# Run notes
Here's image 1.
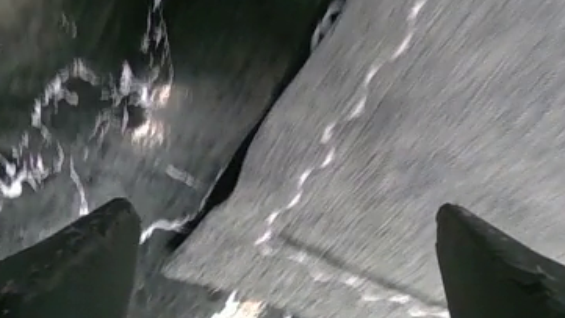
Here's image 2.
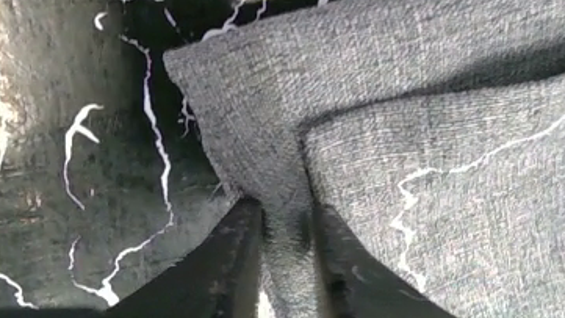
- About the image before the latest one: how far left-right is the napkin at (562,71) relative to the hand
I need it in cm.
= right 8.2
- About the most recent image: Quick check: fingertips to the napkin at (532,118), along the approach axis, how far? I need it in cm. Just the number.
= 2.2
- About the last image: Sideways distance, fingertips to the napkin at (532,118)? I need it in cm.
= right 6.1
